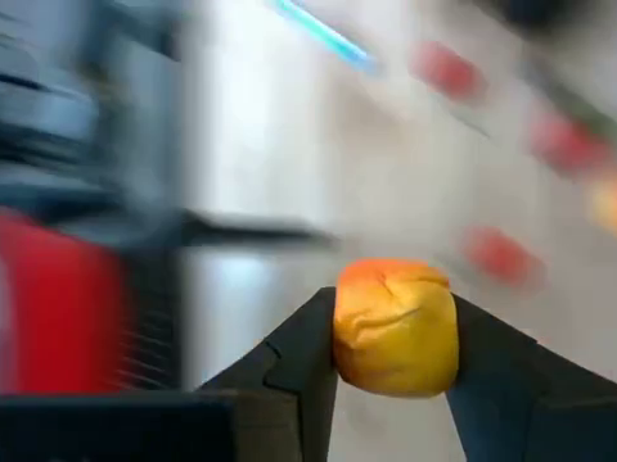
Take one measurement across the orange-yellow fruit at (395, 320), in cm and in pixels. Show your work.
Physical size ≈ 2.9 cm
Endpoints: (395, 259), (395, 397)
Size in the image = 397 − 259 = 138 px
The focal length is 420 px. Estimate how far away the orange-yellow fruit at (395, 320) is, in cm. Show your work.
Depth = focal length × physical size ÷ size in the image = 420 × 2.9 ÷ 138 = 8.8 cm
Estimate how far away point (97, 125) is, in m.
2.844
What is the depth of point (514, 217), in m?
0.241
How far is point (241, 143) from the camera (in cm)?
41.9
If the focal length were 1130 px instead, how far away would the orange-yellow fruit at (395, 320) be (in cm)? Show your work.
Depth = focal length × physical size ÷ size in the image = 1130 × 2.9 ÷ 138 = 23.7 cm
